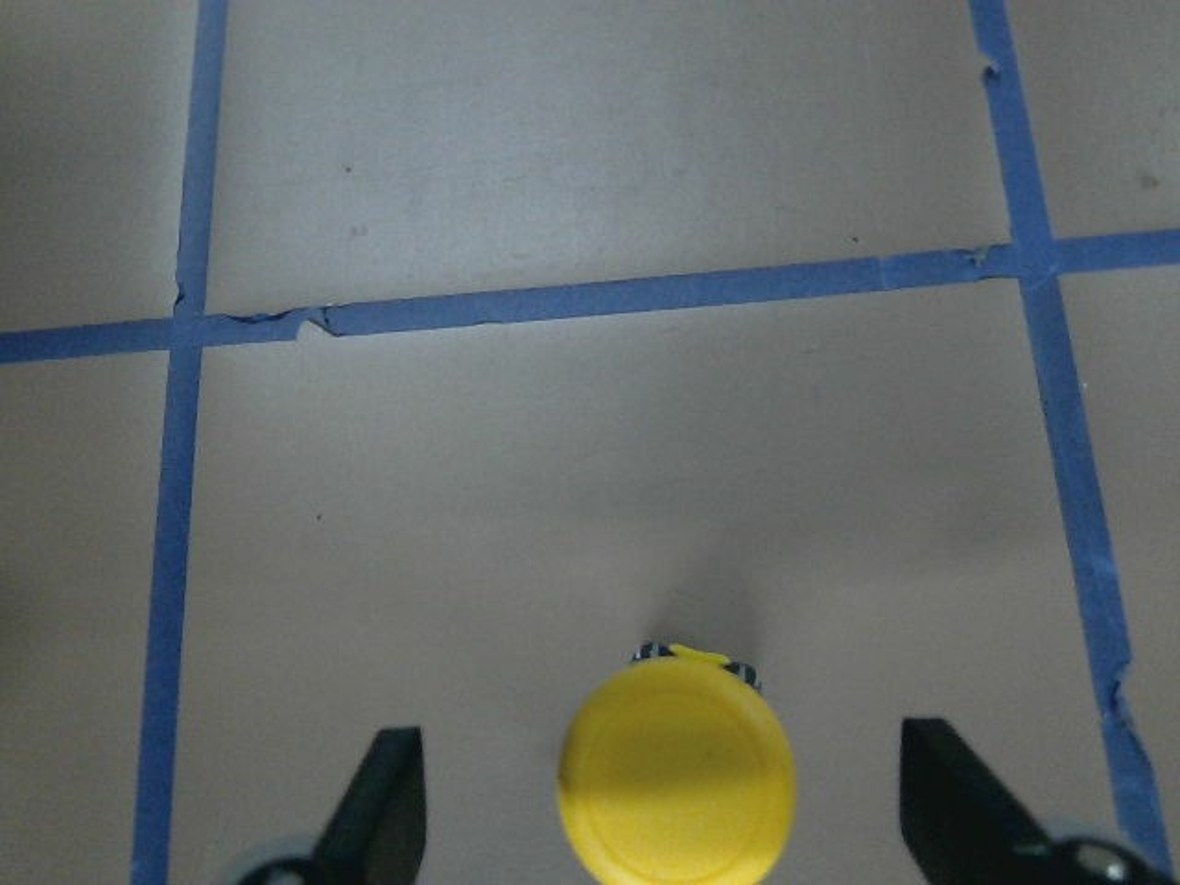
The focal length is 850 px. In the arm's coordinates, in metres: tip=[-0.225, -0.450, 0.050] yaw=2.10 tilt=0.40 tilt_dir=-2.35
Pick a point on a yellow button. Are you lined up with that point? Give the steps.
Yellow button: at (677, 769)
Spot straight below the gripper: (658, 757)
Gap right in the picture ≈ 0.004 m
Gap up in the picture ≈ 0.000 m
Picture right, in the arm's axes = (cos(yaw), sin(yaw)) = (cos(2.10), sin(2.10)) = (-0.505, 0.863)
Picture up, in the arm's axes = (-sin(yaw), cos(yaw)) = (-0.863, -0.505)
Move = gap right × picture right + gap up × picture up = 0.004 × (-0.505, 0.863) + 0.000 × (-0.863, -0.505) = (-0.002, 0.003) m
Target = tip + move = (-0.225, -0.450) + (-0.002, 0.003) = (-0.227, -0.447) m
Length of the move = √((-0.002)² + 0.003²) = 0.004 m
Lined up (within 0.02 m)? 0.004 < 0.02, so yes
